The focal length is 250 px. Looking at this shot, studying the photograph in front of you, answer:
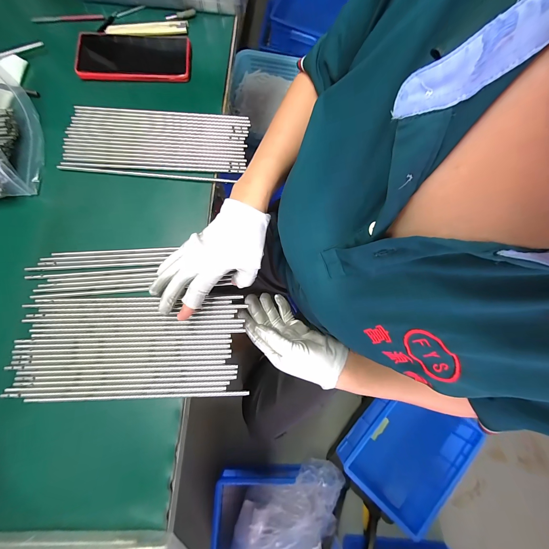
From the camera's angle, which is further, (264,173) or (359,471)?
(359,471)

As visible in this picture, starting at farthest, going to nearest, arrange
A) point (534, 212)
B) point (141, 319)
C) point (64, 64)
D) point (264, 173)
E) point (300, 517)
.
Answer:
point (300, 517) → point (64, 64) → point (141, 319) → point (264, 173) → point (534, 212)

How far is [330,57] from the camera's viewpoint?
0.242 metres

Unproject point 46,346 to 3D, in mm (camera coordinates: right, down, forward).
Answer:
(-272, 86, 292)

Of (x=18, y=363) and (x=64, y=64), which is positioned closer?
(x=18, y=363)

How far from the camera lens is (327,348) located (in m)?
0.296

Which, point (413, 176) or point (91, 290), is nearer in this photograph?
point (413, 176)

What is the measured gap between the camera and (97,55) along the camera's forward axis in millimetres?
453

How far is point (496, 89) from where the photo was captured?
0.406ft

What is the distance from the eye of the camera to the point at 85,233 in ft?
1.115

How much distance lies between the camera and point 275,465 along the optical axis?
3.042 ft

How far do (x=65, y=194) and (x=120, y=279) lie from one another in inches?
6.06

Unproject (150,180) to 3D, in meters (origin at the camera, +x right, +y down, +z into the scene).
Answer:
(-0.175, -0.133, 0.346)

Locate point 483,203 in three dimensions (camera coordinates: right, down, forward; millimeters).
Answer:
(119, -41, 140)

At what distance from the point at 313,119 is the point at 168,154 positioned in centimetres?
22.2

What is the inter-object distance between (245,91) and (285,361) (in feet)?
2.717

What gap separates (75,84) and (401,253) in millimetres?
584

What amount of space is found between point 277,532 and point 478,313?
997 mm

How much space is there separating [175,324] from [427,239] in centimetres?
28.0

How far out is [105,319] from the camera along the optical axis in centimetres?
30.2

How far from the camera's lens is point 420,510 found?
2.500 feet

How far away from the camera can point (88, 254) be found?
317 mm

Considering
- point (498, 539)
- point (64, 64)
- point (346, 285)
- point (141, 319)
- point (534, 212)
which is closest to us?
point (534, 212)
